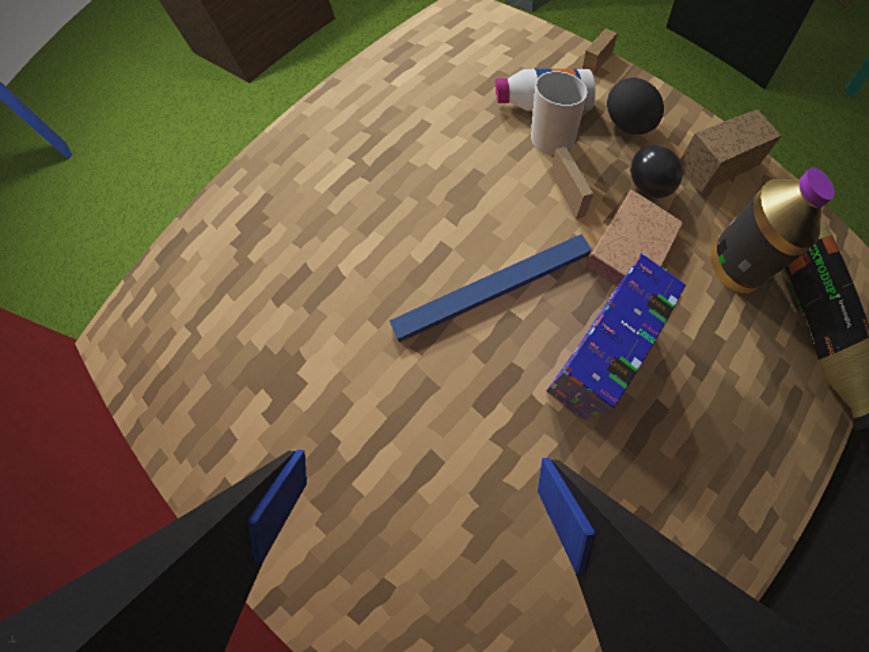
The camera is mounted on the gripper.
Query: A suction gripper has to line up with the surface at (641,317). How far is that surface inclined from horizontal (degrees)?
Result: 0°
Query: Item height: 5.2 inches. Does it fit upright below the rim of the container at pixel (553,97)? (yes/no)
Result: no
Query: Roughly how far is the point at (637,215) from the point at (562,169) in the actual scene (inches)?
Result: 3.4 inches
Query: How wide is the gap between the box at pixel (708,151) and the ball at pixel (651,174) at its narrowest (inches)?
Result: 1.0 inches
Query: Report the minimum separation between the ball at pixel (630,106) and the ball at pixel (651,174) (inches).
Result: 1.1 inches
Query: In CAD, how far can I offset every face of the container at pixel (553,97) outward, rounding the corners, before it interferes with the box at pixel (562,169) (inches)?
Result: 0.8 inches
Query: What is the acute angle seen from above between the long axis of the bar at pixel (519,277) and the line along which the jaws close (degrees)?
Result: 26°
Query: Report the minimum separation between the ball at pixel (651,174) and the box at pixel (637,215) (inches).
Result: 0.4 inches
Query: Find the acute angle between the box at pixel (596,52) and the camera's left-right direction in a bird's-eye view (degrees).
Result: 53°
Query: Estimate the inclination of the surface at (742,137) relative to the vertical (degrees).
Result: 90°
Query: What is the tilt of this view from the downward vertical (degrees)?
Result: 18°
